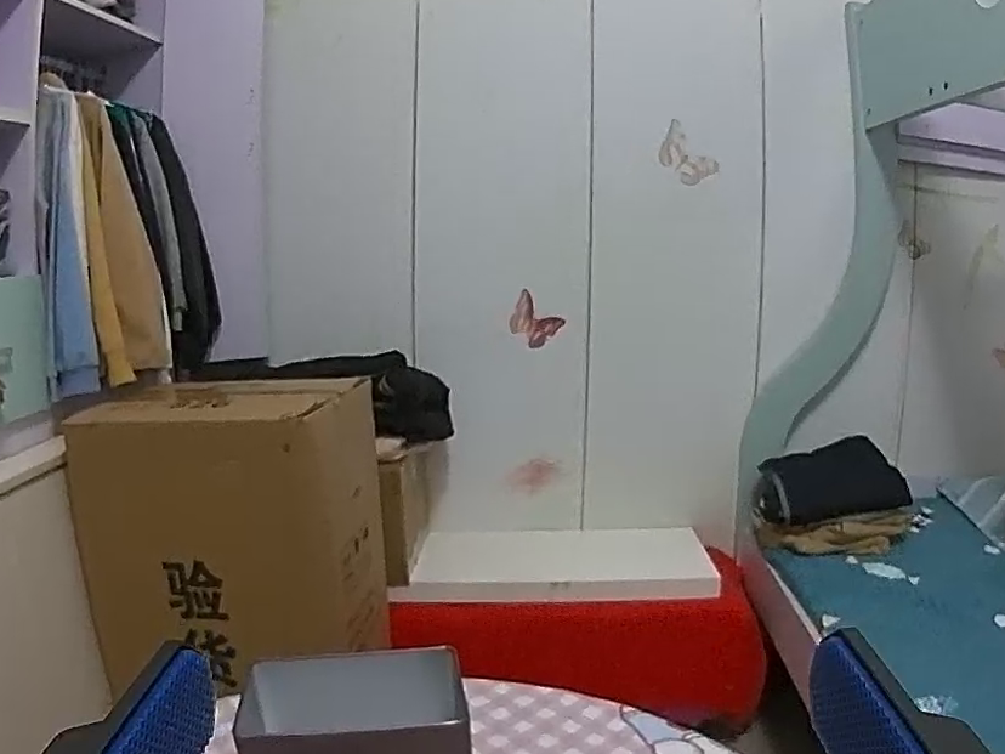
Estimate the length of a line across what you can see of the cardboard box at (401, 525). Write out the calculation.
Real size ≈ 29.3 cm
Edges: (395, 587), (409, 447)
Size in pixels = √((409 − 395)² + (587 − 447)²) = 141 px
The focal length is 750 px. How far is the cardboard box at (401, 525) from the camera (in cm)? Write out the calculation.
Distance = focal length × real size / size in pixels = 750 × 29.3 / 141 = 155.9 cm
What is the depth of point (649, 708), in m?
1.520
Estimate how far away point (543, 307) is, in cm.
170.1
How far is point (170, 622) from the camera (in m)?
1.116
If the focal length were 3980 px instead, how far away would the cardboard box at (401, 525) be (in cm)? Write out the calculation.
Distance = focal length × real size / size in pixels = 3980 × 29.3 / 141 = 827.0 cm
